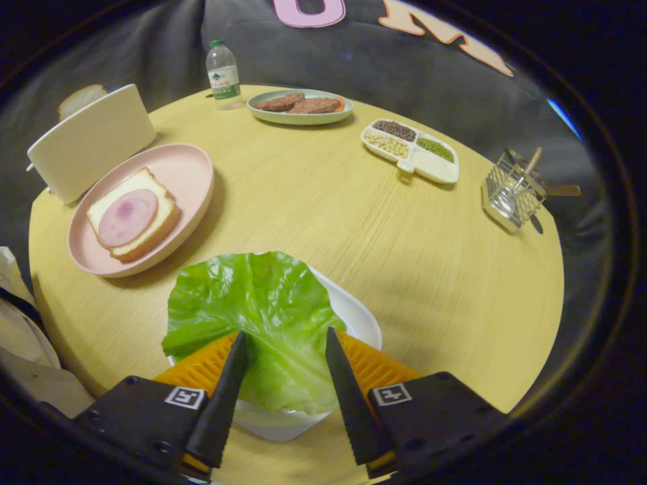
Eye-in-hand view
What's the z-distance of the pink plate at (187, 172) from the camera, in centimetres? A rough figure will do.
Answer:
23 cm
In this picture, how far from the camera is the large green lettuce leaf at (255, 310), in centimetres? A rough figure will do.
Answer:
14 cm
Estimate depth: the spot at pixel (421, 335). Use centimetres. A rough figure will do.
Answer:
16 cm
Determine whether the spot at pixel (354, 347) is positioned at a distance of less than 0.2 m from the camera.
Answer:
yes
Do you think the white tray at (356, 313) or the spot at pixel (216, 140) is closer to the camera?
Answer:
the white tray at (356, 313)
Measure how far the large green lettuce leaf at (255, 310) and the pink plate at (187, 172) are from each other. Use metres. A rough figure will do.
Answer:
0.22 m
